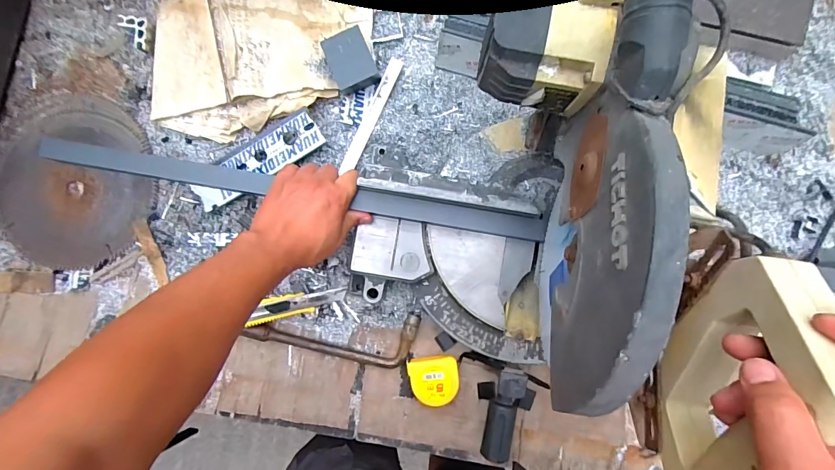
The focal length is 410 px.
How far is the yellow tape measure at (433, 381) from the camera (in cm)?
59.5
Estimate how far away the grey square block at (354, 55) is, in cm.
60.4
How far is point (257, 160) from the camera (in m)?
0.597
